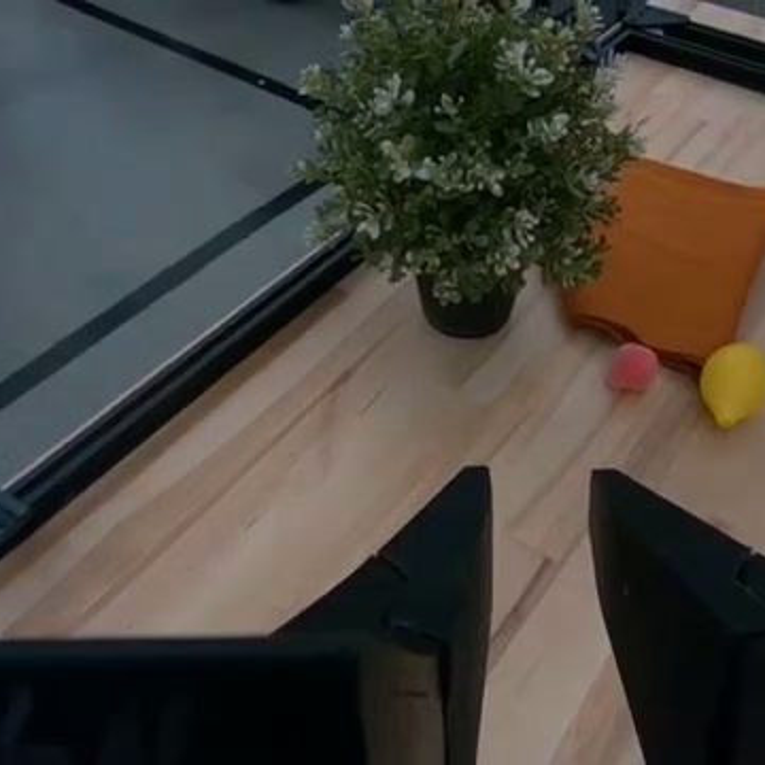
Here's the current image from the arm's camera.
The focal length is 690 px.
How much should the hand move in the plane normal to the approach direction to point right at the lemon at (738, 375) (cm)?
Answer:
The in-plane displacement from the gripper axis to the lemon at (738, 375) amounts to 14.8 cm right and 8.1 cm down.
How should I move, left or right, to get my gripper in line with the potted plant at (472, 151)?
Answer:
Relative to the end effector, the potted plant at (472, 151) falls on the left.
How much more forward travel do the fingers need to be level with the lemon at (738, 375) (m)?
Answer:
Ignoring sideways offset, the lemon at (738, 375) is ahead of the fingertips along the approach axis by 0.305 m.
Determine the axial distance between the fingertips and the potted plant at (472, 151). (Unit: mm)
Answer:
Along the gripper's pointing direction, the potted plant at (472, 151) lies ahead of the fingertips by 267 mm.
